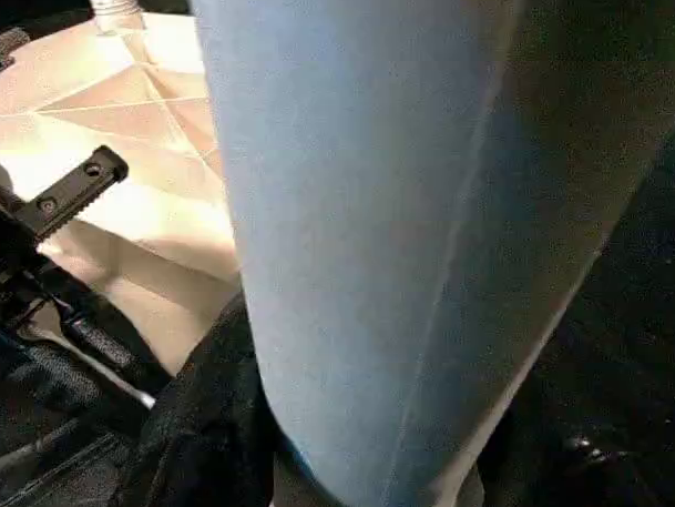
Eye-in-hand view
[request] What's the range from the camera to the leg seen at column 402, row 213, in cm? Return JSON.
[reply] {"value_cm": 4}
[request] Compute the depth of the spot at column 564, row 465 in camera coordinates. Report lengths in cm. Return JSON.
[reply] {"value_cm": 7}
[request] From where this photo was taken, how far away is the spot at column 197, row 444, in cm? Return JSON.
[reply] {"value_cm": 7}
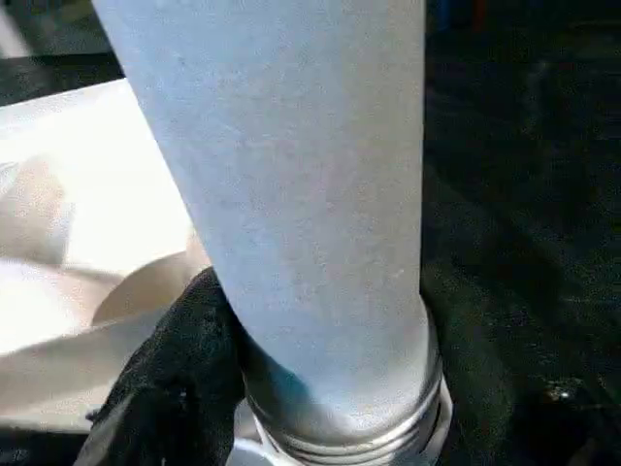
[request] What's the range from the camera to the spot at column 381, row 440, in cm? Return JSON.
[reply] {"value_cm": 9}
[request] Compute the depth of the spot at column 465, row 249 in camera coordinates. Report lengths in cm. Return JSON.
[reply] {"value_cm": 24}
